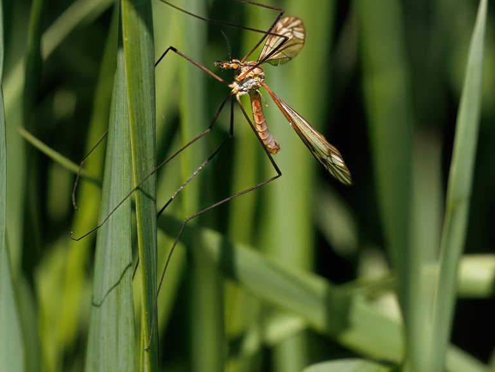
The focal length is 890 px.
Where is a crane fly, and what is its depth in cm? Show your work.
Location: (241, 85)
Endpoints: (147, 347), (280, 8)
Span in pixels = sqrt((280 - 147)^2 + (347 - 8)^2) = 364 px
Physical span ≈ 6.3 cm
Distance = focal length * physical span / span in pixels = 890 * 6.3 / 364 = 15.4 cm
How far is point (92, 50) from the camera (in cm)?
19.7
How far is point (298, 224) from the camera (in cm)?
16.0
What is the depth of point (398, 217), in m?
0.139
